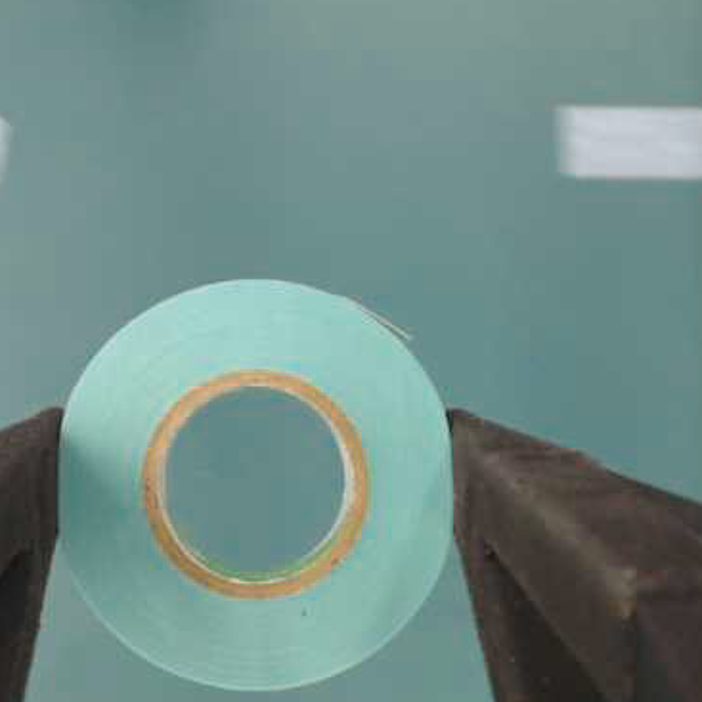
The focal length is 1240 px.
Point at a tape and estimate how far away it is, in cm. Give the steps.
Position in the image: (287, 626)
Opposite edges: (255, 282), (255, 689)
Size in the image = 689 - 282 = 407 px
True size ≈ 5.3 cm
Depth = focal length × true size / size in the image = 1240 × 5.3 / 407 = 16.1 cm
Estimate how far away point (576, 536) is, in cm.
10.8
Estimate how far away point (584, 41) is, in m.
0.313
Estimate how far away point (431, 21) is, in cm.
31.1
